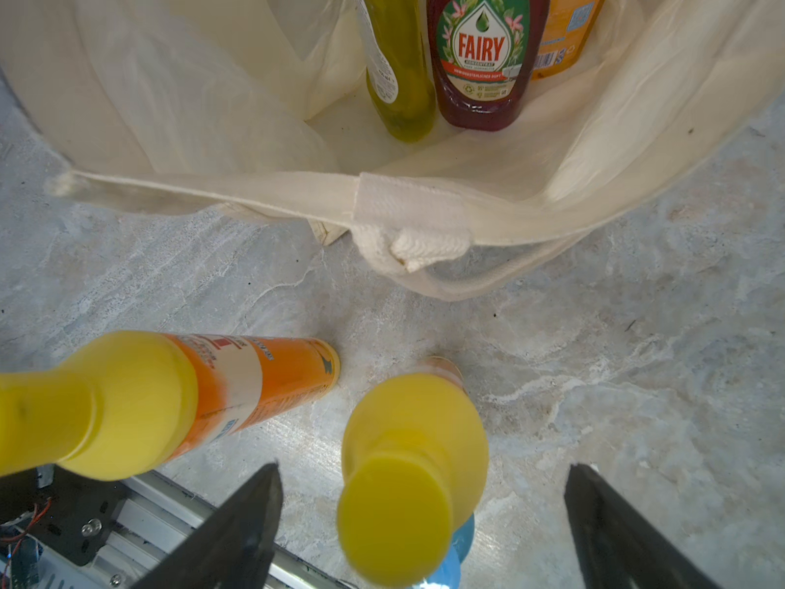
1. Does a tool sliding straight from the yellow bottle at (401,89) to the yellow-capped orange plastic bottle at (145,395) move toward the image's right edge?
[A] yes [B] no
[B]
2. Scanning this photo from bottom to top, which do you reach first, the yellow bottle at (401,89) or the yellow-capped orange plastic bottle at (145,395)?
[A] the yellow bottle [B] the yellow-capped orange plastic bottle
[B]
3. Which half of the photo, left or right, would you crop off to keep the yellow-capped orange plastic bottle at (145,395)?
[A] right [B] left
[A]
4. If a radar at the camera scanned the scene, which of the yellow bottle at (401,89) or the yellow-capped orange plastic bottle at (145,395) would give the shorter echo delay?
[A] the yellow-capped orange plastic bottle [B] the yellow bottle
[A]
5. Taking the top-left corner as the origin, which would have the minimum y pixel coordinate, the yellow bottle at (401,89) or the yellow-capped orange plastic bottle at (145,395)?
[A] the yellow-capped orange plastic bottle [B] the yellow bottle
[B]
